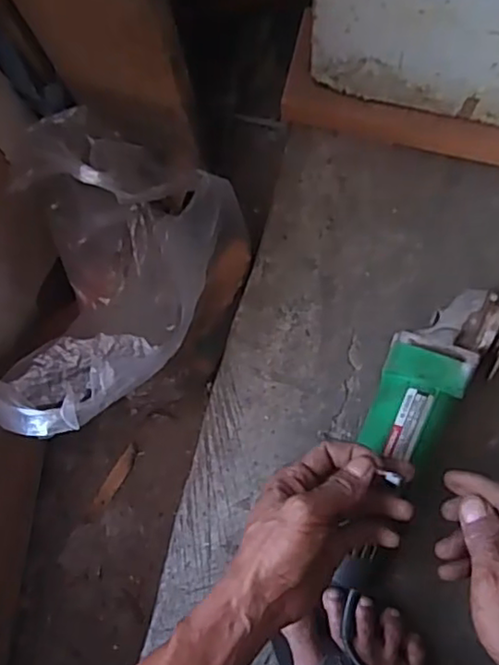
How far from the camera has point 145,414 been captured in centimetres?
67.8

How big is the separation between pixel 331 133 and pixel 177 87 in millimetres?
149

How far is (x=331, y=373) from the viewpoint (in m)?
0.57

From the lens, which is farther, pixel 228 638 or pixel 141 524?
pixel 141 524

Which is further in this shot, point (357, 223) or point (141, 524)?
point (141, 524)

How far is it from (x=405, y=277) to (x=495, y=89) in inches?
5.62

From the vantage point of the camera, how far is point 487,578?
0.37 meters

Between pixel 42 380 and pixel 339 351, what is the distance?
0.26 m

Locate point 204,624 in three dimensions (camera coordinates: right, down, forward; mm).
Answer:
(-28, 184, 365)

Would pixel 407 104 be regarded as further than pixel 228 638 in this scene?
Yes

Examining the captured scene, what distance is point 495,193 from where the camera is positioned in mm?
583

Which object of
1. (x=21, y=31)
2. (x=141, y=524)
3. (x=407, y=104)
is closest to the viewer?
(x=21, y=31)

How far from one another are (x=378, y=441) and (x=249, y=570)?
0.541 ft

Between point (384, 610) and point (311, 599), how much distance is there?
0.13 meters

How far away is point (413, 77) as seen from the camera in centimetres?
52.6

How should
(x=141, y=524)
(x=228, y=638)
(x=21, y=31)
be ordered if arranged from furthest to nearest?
1. (x=141, y=524)
2. (x=21, y=31)
3. (x=228, y=638)

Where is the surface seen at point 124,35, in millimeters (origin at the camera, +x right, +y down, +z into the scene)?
(-88, -193, 479)

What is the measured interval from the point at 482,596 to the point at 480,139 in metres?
0.36

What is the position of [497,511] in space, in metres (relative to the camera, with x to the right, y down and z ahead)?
(0.158, 0.117, 0.402)

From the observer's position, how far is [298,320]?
0.57 metres

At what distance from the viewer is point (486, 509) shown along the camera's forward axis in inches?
15.92

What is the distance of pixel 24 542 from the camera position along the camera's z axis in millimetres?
646

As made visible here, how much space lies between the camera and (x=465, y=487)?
1.372 feet
